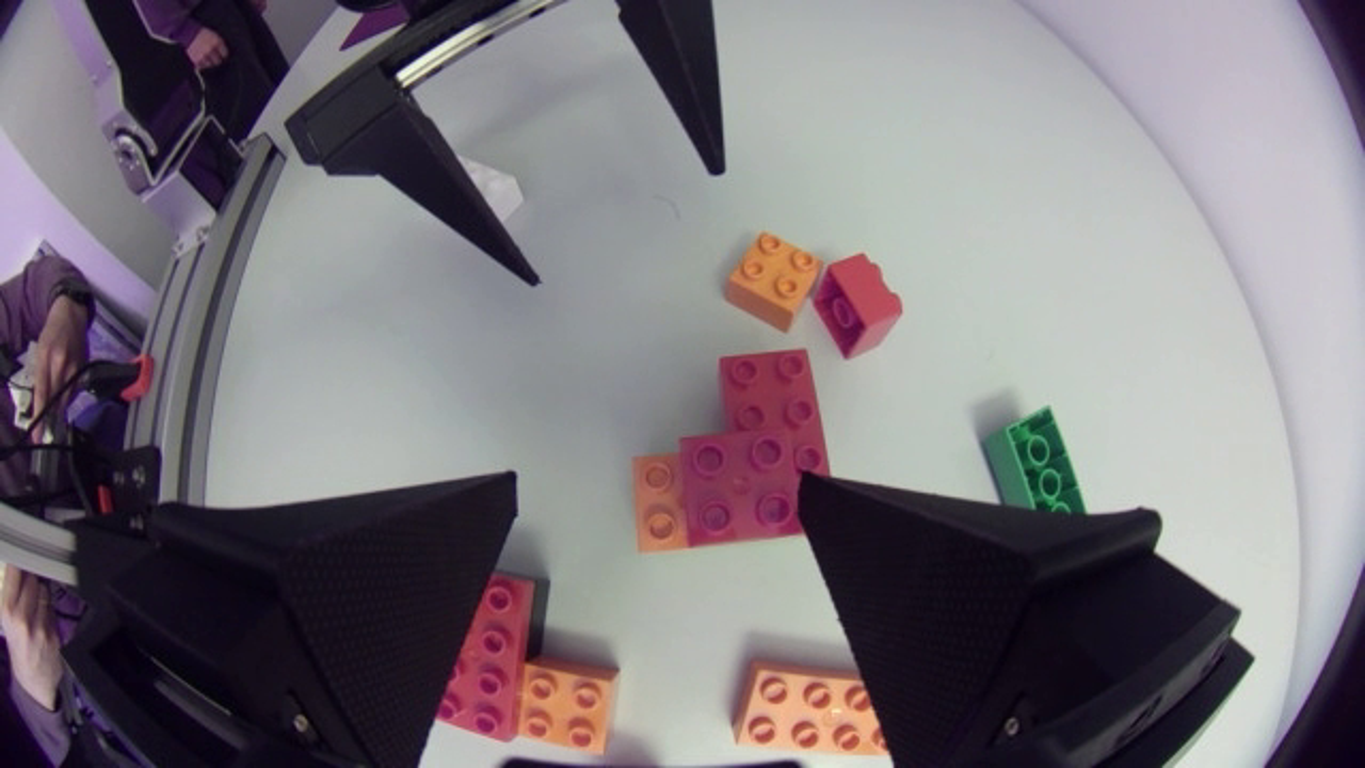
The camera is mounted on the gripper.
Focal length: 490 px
Distance of the green brick at (1026, 449) from the lens? Roughly is fine.
Answer: About 16cm.
What's the actual width across the orange brick at (771, 284)? Roughly is fine.
Answer: Maybe 3cm.
What is the distance between the green brick at (1026, 449) and the orange brick at (771, 284), measured point to point? Roughly is fine.
Answer: About 13cm apart.
